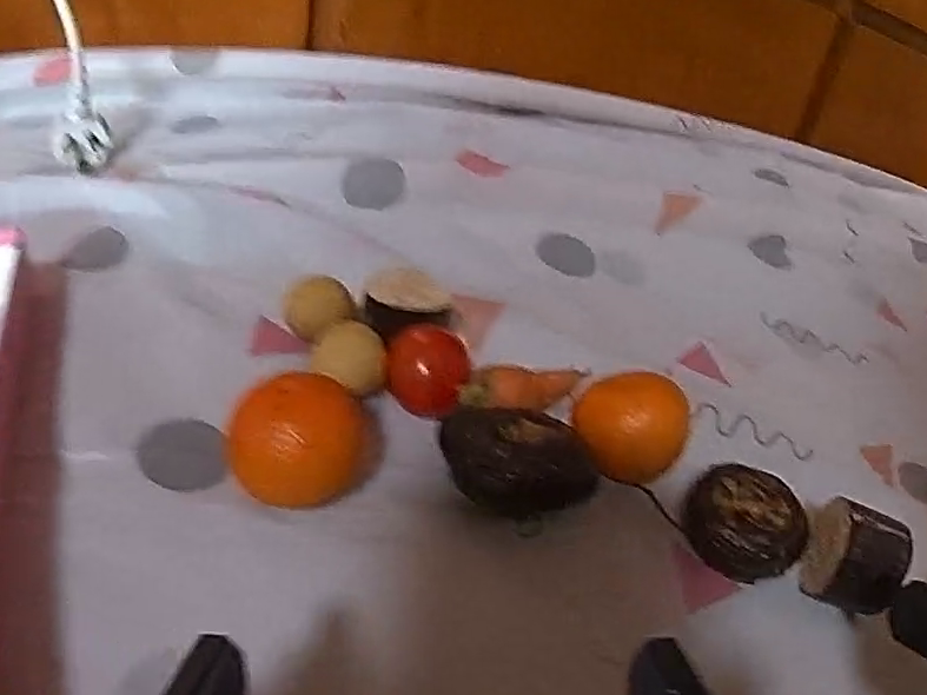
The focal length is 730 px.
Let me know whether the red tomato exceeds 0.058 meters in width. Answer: No
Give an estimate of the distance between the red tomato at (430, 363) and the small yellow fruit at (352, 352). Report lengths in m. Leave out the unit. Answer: 0.025
